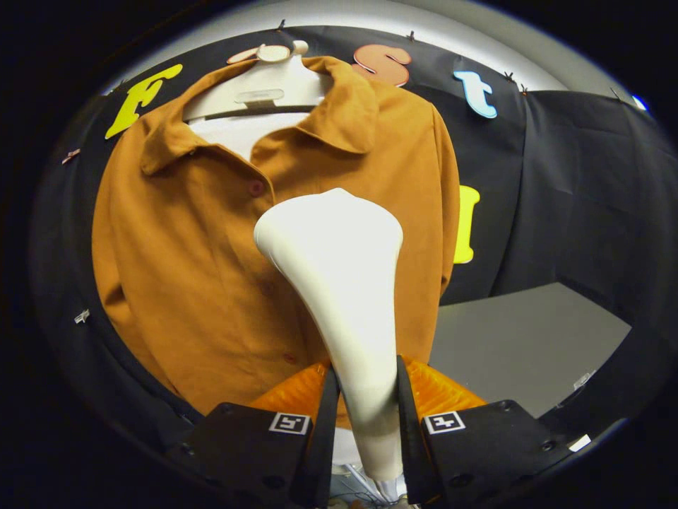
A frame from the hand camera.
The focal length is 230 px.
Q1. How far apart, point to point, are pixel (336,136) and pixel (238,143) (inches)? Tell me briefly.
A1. Roughly 3.2 inches in a straight line.

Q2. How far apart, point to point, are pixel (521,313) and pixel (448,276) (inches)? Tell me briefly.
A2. Roughly 11.3 inches in a straight line.

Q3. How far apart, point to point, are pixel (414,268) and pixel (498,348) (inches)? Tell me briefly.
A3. Roughly 9.4 inches in a straight line.

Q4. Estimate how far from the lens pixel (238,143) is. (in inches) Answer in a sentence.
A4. I'd say 6.2 inches.

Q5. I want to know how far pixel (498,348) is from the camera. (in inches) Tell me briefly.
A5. Close to 10.6 inches.

